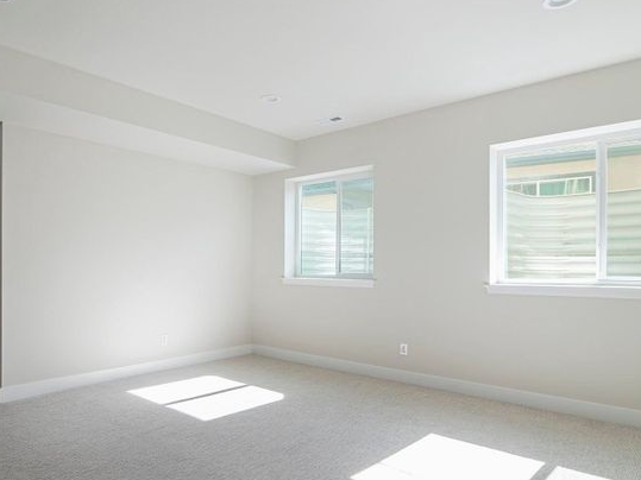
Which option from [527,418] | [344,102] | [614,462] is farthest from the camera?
[344,102]

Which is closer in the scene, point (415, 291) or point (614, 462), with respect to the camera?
point (614, 462)

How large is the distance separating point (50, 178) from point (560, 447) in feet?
15.1

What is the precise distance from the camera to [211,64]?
3557 millimetres

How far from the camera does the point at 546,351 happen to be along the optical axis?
3996 mm

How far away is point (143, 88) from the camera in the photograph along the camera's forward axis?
4001mm

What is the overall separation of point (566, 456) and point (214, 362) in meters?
3.74

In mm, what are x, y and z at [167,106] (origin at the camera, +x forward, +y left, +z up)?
(4281, 1449, 1251)

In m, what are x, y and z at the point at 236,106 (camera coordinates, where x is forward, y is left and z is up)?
(4.53, 0.84, 1.30)

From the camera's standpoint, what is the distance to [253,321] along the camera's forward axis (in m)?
6.16

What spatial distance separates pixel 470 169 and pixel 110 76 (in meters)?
3.25

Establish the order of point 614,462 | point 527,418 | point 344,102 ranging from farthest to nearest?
point 344,102, point 527,418, point 614,462

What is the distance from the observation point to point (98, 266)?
14.6ft

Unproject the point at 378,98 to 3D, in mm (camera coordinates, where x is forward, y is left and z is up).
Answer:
(4416, -514, 1299)

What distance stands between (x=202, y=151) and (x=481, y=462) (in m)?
3.84

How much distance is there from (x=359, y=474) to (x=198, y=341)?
3.30 metres

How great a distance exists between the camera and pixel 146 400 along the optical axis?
3.83 metres

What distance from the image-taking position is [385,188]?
500cm

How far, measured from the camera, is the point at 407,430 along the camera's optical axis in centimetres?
334

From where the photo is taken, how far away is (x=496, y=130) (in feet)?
14.3

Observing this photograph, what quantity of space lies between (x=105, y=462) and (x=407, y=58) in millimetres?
3449

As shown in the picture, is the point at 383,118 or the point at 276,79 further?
the point at 383,118
